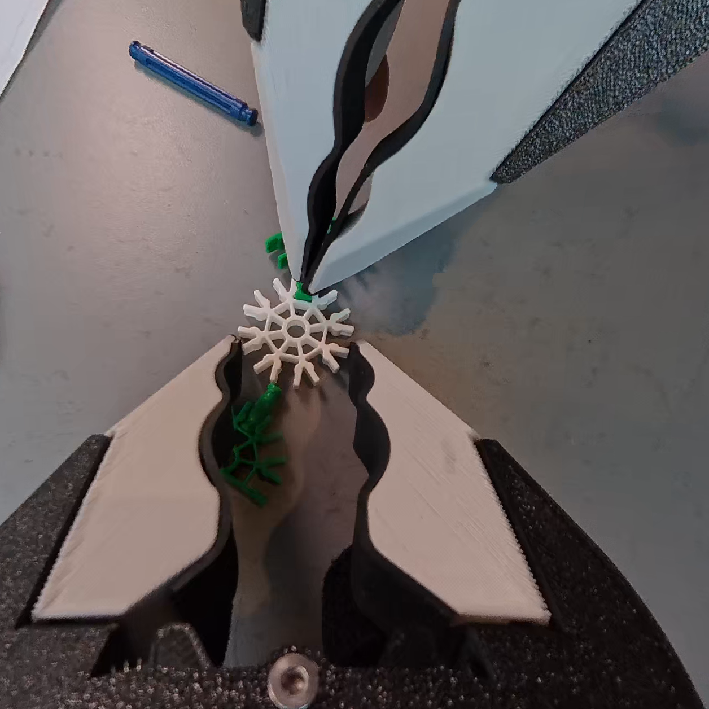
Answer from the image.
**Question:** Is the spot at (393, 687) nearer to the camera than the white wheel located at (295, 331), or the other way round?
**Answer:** Looking at the white wheel located at (295, 331) and the spot at (393, 687), the camera sits closer to the spot at (393, 687).

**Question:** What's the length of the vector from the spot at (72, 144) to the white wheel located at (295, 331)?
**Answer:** The real-world distance between the spot at (72, 144) and the white wheel located at (295, 331) is approximately 11.0cm.

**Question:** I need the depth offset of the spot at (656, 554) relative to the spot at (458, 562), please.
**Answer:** Along the optical axis, the spot at (656, 554) is offset behind the spot at (458, 562) by 8.3cm.

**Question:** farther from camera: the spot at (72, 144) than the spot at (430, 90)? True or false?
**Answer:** true

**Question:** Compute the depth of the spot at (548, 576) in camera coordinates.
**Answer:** Seen from the camera, the spot at (548, 576) lies at a depth of 6.9cm.

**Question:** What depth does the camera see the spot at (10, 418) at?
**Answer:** In this image, the depth of the spot at (10, 418) is roughly 13.4cm.

